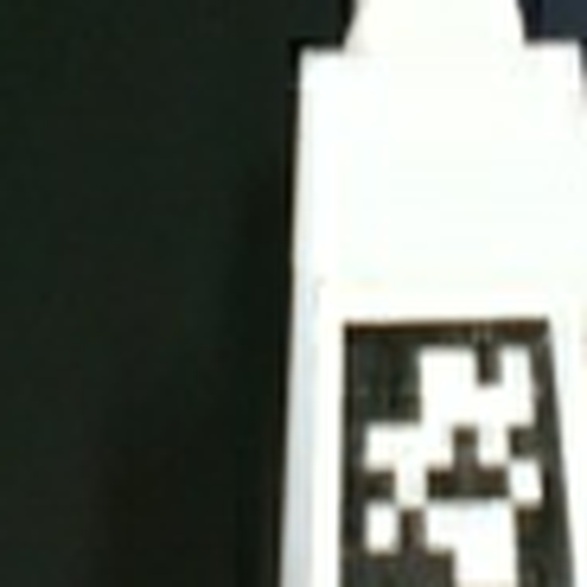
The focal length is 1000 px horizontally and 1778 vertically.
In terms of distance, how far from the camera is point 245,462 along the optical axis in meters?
0.127

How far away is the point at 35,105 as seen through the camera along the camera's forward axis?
15.4 centimetres

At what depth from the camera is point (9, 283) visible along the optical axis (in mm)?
139

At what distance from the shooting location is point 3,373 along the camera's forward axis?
0.133m

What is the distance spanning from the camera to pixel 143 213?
0.145m

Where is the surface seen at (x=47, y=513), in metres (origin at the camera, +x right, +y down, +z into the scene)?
(-0.029, 0.015, 0.124)

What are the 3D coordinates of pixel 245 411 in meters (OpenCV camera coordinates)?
(-0.006, 0.009, 0.130)

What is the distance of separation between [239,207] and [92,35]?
0.105 ft

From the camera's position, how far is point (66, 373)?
5.24 inches

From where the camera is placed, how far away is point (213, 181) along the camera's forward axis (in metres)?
0.148

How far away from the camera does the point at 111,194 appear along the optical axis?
14.7 centimetres

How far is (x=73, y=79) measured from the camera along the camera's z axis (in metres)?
0.157

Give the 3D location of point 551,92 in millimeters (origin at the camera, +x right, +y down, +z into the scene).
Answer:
(25, -11, 95)
